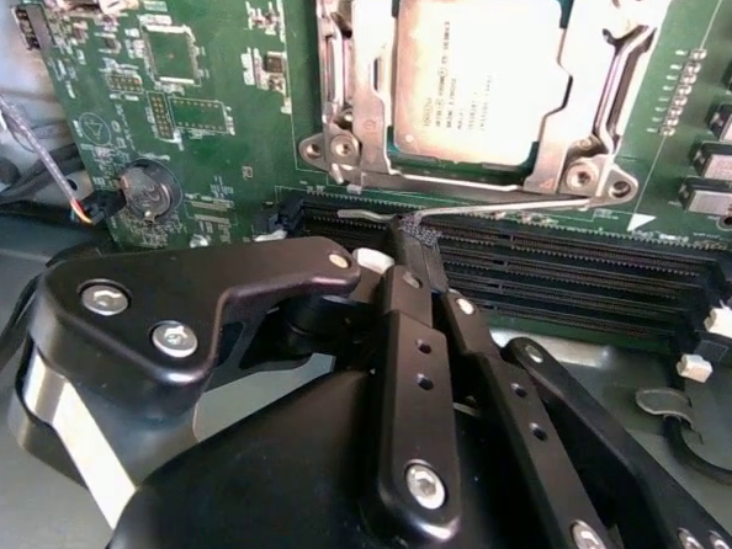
### Give a pixel on the silvery cpu cover, and its distance along the optical axis in cm.
348,100, 14.0 cm

### 30 cm — is point 645,268 closer than that to the camera?
Yes.

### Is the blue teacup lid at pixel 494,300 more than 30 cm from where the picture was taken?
Can't see any blue teacup lid.

### From where this photo was taken, how far away is the thin metal locking lever at pixel 518,208?
About 15.1 cm.

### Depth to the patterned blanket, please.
No patterned blanket in this image.

### Depth to point 234,297, please.
About 8.8 cm.

